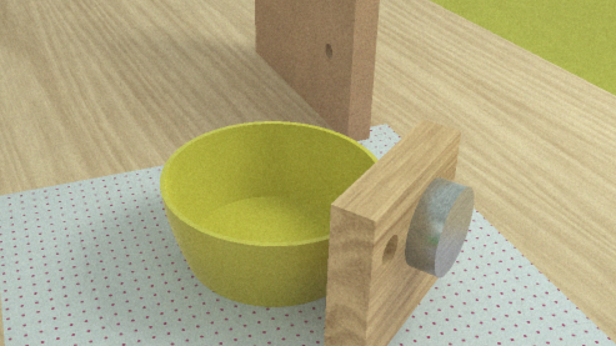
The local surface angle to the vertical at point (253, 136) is 8 degrees.
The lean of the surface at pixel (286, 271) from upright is 13 degrees.
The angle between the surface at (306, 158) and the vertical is 13 degrees.
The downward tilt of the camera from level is 33 degrees.
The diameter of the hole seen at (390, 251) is 18 millimeters.
